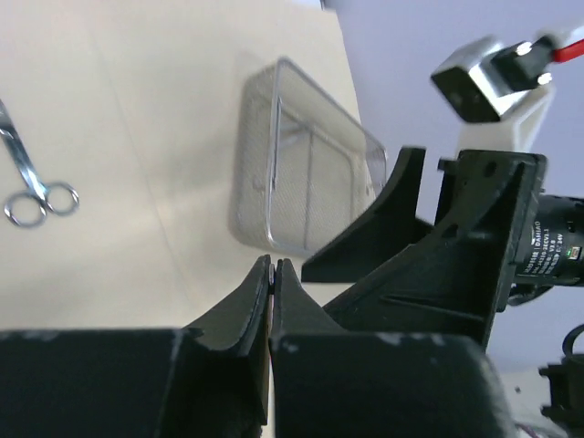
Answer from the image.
**What depth does the camera see the spot at [67, 20] at? Reply in plain English.**
The spot at [67, 20] has a depth from the camera of 31.2 centimetres.

**In this picture, how far from the camera is the spot at [147, 40]? Reply in plain English.**
In this image, the depth of the spot at [147, 40] is roughly 37.6 centimetres.

**For the log: distance between the spot at [377, 107] and the spot at [147, 40]? Reply in plain English.**
The distance of the spot at [377, 107] from the spot at [147, 40] is about 52.7 centimetres.

**What is the distance between the camera and the spot at [242, 340]? Reply in plain English.**
Looking through the camera, the spot at [242, 340] is about 6.8 centimetres away.

**Can you tell me whether the spot at [377, 107] or the spot at [20, 115] is closer to the camera? Reply in plain English.**
In the comparison between the spot at [377, 107] and the spot at [20, 115], the closer to the camera is the spot at [20, 115].

**I'd like the distance from the camera to the spot at [242, 158]. Reply in plain English.**
The distance between the lens and the spot at [242, 158] is 46.6 centimetres.

**What is the direct line distance between the spot at [67, 20] and the spot at [20, 115]? Reply in plain English.**
The 3D distance between the spot at [67, 20] and the spot at [20, 115] comes to 10.1 centimetres.

